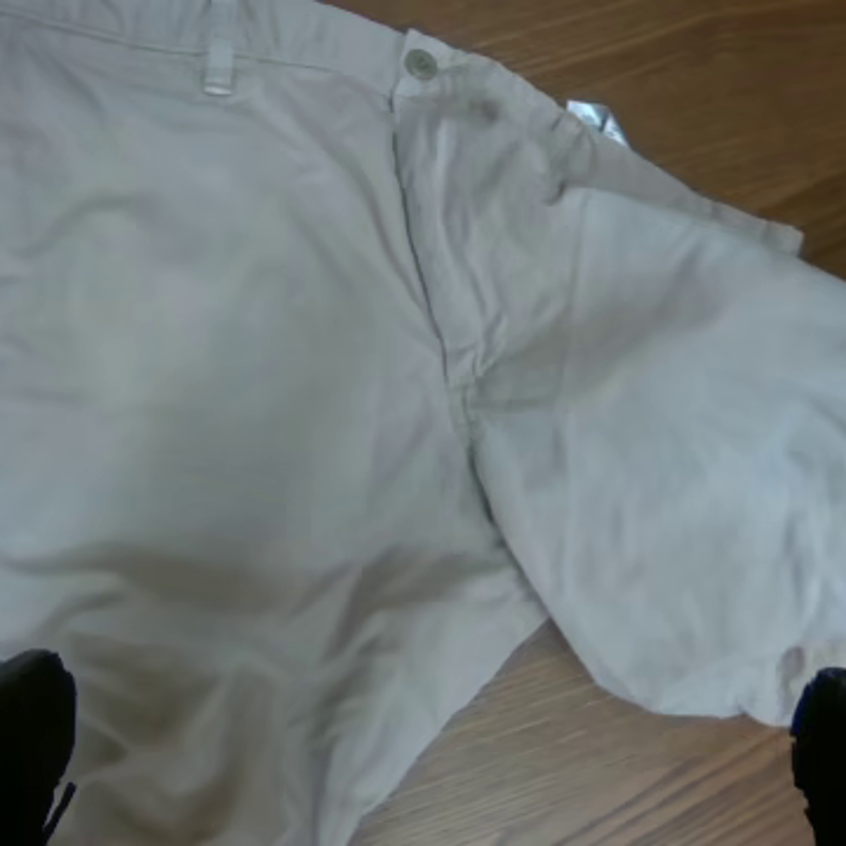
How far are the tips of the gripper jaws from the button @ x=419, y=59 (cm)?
38.0
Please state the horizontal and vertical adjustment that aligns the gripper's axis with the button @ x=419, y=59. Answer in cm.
left: 1.1 / up: 6.9
